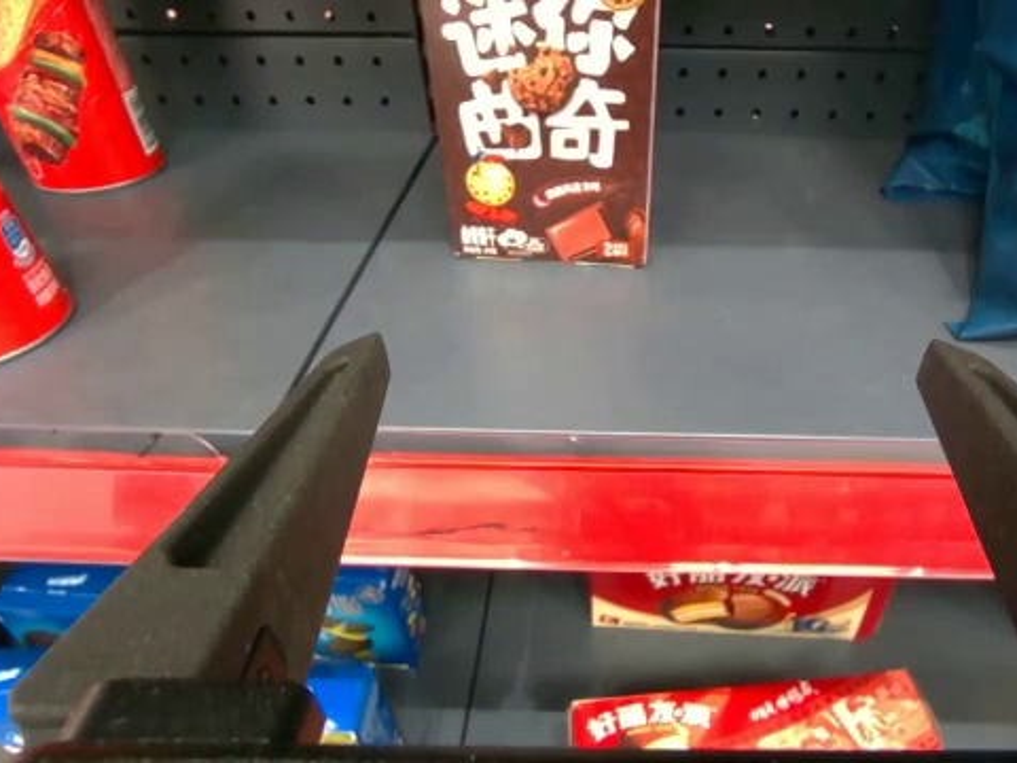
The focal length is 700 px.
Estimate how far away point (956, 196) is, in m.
0.40
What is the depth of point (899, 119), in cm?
46.0
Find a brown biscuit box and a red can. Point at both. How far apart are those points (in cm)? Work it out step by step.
Brown biscuit box: at (539, 62), depth ≈ 27.8 cm
Red can: at (41, 43), depth ≈ 33.9 cm
Gap in the image plane ≈ 25.6 cm
Depth gap = 33.9 - 27.8 = 6.1 cm
Distance = √(gap in the image plane² + depth gap²) = √(25.6² + 6.1²) = 26.3 cm
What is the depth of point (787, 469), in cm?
22.7
